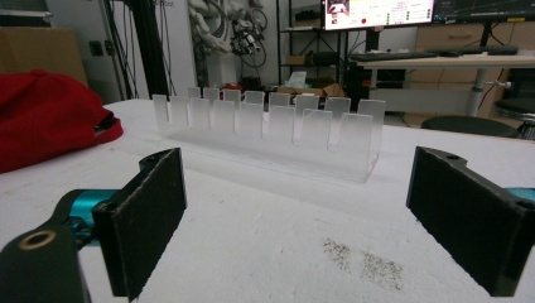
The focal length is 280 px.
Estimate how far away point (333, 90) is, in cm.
271.8
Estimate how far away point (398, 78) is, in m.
2.350
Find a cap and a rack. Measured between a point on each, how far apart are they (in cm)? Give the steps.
Cap: pixel (51, 116), depth ≈ 33.9 cm
Rack: pixel (271, 129), depth ≈ 30.0 cm
Offset in the image plane ≈ 27.5 cm
Depth offset = 33.9 − 30.0 = 3.9 cm
Total distance = √(offset in the image plane² + depth offset²) = √(27.5² + 3.9²) = 27.8 cm
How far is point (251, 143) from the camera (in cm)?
32.2
